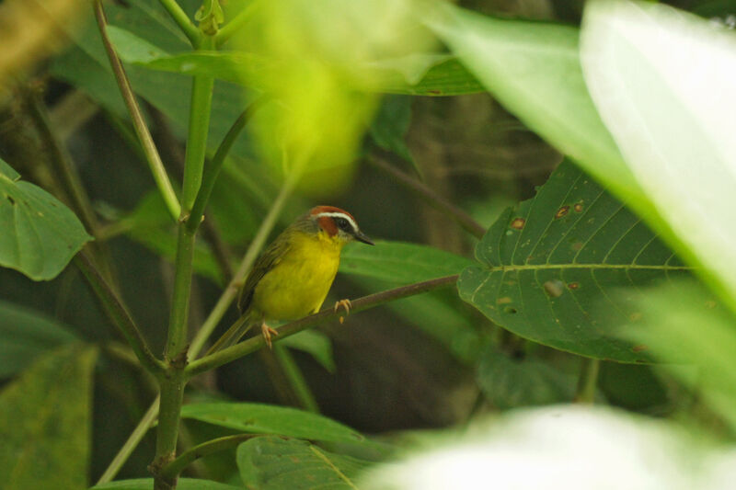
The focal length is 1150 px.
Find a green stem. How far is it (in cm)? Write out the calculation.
Pixel: (313, 321)
Edge pixels: (186, 369), (456, 275)
Span in pixels = √((456 - 186)² + (369 - 275)²) = 286 px
Actual span ≈ 14.6 cm
Depth = focal length × actual span / span in pixels = 1150 × 14.6 / 286 = 58.7 cm
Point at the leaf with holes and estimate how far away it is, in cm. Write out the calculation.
Pixel: (568, 267)
Edge pixels: (463, 271), (689, 267)
Span in pixels = √((689 - 463)² + (271 - 267)²) = 226 px
Actual span ≈ 11.2 cm
Depth = focal length × actual span / span in pixels = 1150 × 11.2 / 226 = 57.0 cm
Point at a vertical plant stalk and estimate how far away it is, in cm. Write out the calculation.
Pixel: (196, 137)
Edge pixels: (190, 225), (209, 36)
Span in pixels = √((209 - 190)² + (225 - 36)²) = 190 px
Actual span ≈ 9.9 cm
Depth = focal length × actual span / span in pixels = 1150 × 9.9 / 190 = 59.9 cm
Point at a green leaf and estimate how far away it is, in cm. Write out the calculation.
Pixel: (257, 67)
Edge pixels: (119, 53), (483, 89)
Span in pixels = √((483 - 119)² + (89 - 53)²) = 366 px
Actual span ≈ 15.1 cm
Depth = focal length × actual span / span in pixels = 1150 × 15.1 / 366 = 47.4 cm
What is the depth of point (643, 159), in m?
0.303
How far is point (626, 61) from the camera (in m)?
0.312
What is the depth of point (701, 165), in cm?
30.5
